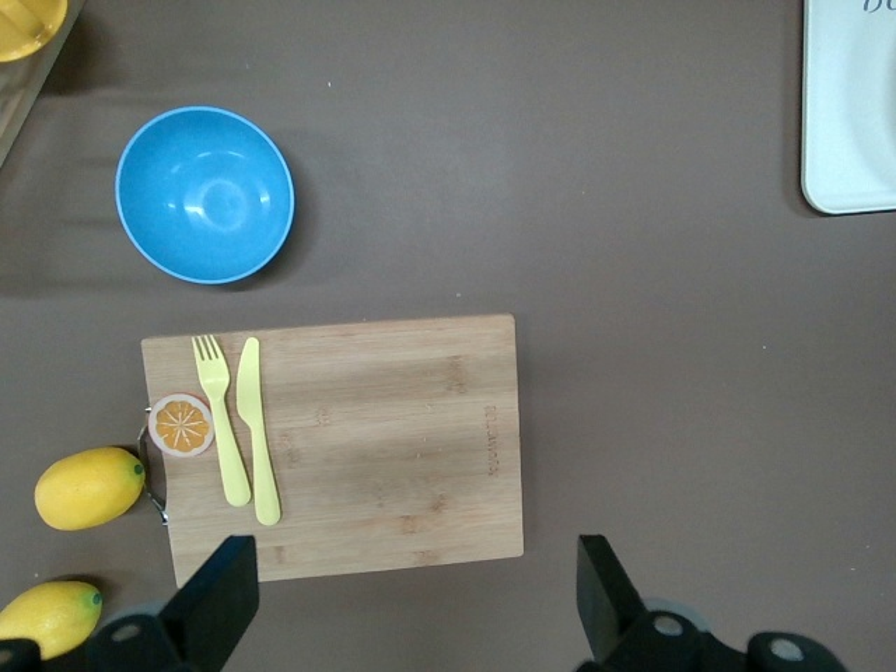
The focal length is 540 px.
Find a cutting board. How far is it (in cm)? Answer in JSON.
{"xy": [394, 416], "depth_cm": 49.6}
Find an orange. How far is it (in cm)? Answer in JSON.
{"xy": [182, 430], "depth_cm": 47.7}
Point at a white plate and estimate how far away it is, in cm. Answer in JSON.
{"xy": [850, 34], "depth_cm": 49.4}
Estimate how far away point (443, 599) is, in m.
0.541
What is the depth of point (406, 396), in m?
0.495
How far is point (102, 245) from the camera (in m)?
0.466
